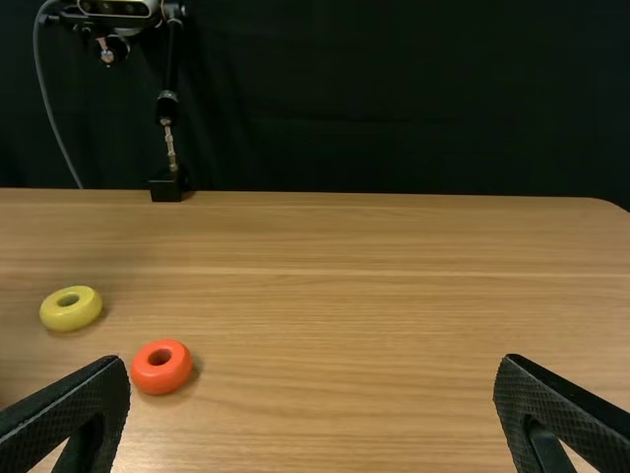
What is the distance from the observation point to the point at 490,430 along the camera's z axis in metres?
0.257

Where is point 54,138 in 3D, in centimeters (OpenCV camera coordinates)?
(-47.5, -18.7, 70.8)

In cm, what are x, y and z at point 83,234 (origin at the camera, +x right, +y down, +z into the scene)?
(-29.5, -0.5, 49.7)

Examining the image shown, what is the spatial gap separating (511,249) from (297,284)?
272mm

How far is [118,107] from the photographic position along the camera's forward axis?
2.212 feet

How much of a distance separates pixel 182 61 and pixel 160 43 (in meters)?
0.042

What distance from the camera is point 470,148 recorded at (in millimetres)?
691

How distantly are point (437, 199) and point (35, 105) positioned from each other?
28.40 inches

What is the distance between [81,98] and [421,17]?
0.594 meters

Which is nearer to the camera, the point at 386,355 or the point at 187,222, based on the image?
the point at 386,355

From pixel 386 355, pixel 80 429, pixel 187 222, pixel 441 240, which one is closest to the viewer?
pixel 80 429

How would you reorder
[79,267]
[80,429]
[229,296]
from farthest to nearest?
1. [79,267]
2. [229,296]
3. [80,429]

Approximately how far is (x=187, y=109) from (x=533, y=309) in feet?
2.022

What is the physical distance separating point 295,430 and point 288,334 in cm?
9.3

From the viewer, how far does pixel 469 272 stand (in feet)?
1.398

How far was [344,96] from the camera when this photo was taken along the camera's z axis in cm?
65.9

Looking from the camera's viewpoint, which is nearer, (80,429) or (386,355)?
(80,429)

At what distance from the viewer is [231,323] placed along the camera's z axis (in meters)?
0.350

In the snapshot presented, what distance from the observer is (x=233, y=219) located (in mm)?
537

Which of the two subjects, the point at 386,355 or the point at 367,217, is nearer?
the point at 386,355

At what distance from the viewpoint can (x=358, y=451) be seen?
0.244 metres

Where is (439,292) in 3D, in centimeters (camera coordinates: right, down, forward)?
(13.5, 5.6, 39.4)

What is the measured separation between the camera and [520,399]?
0.271 feet
